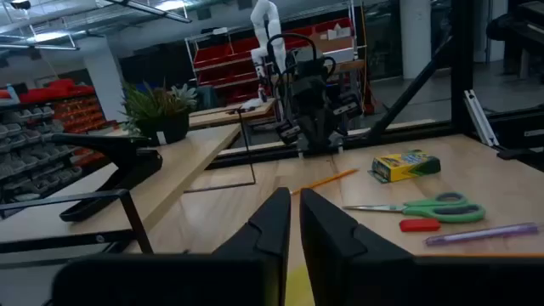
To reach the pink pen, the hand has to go right.
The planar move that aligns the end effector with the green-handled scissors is twenty-four centimetres to the right and fifteen centimetres down.
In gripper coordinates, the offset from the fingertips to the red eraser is twenty centimetres to the right, sixteen centimetres down and twenty-two centimetres forward.
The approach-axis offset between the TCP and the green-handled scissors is twenty-five centimetres.
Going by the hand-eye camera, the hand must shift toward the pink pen down.
